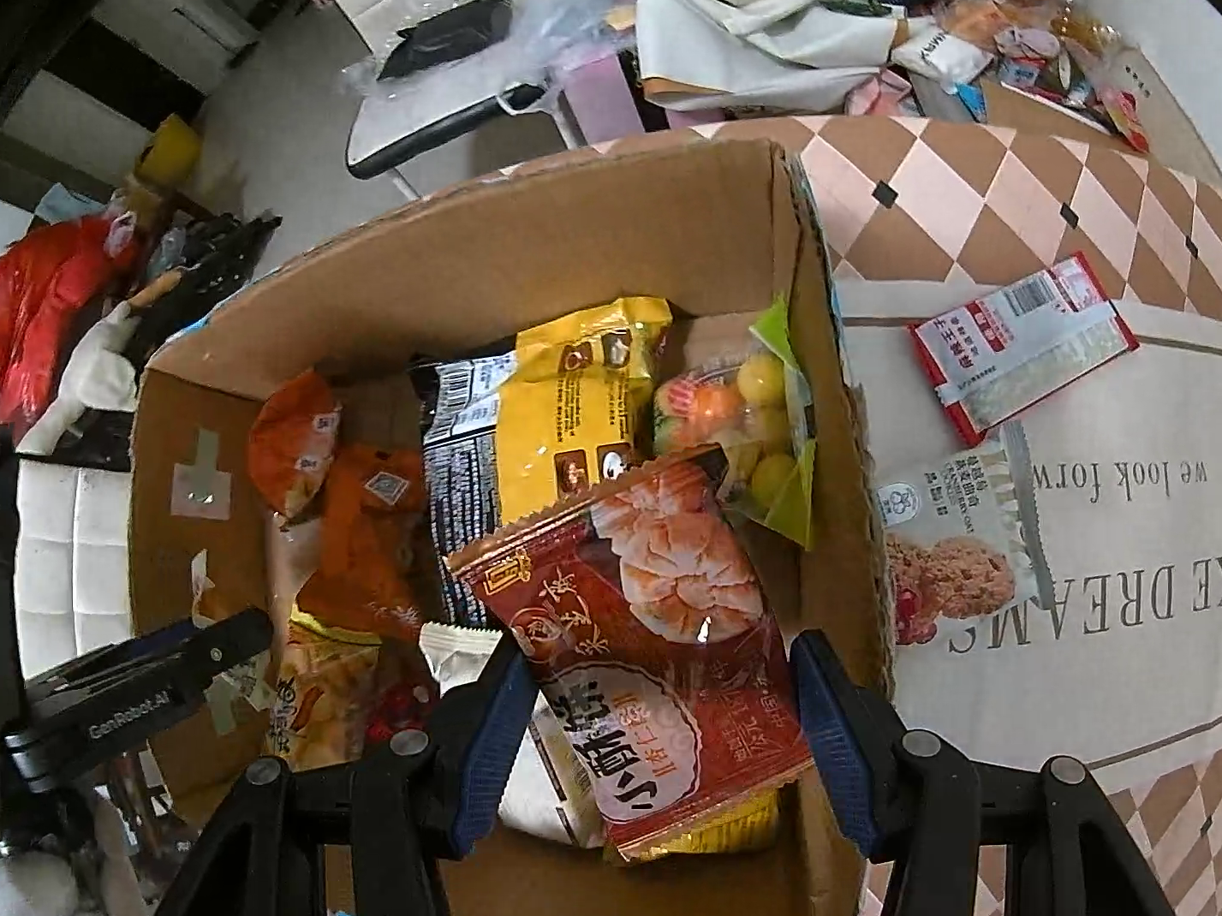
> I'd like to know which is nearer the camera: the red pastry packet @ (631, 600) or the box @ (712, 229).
the red pastry packet
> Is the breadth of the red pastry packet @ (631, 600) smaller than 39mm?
nope
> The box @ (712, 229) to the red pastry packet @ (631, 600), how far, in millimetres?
roughly 123mm
